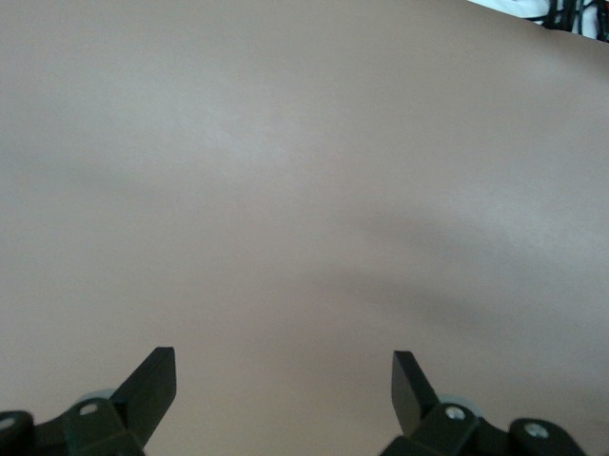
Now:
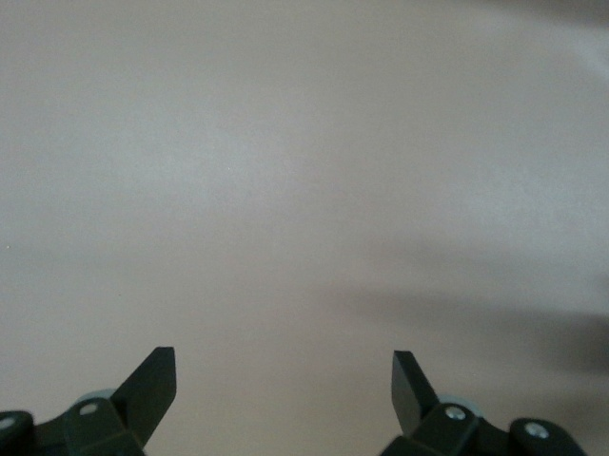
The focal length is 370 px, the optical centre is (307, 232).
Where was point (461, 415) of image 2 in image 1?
on the gripper
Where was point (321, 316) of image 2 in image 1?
[295, 344]
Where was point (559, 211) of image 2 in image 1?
[566, 284]
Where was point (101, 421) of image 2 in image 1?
on the gripper
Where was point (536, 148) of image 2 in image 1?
[558, 214]
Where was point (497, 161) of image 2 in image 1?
[514, 219]
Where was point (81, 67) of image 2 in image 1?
[79, 29]
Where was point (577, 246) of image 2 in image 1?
[576, 324]
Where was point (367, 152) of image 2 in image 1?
[377, 184]
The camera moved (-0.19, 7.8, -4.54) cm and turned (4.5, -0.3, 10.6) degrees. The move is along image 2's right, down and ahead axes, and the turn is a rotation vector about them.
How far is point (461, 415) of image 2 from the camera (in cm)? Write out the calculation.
In image 1: it moves with the camera, so can't triangulate
Depth ≈ 10.3 cm
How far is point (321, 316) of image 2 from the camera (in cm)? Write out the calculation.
In image 1: (295, 344)
Lens distortion: small
Without the rotation = (295, 344) rotated by (-4.5, 0.3, -10.6) degrees = (321, 377)
Parallax in y = 377 - 316 = 61 px
Pixels from centre = 377 - 232 = 145 px
Depth = (focal length × move down - pixels from centre × move ahead) / parallax = (370 × 7.8 - 145 × (-4.54)) / 61 = (2886 - (-658.3)) / 61 = 3544.3 / 61 = 58.1 cm
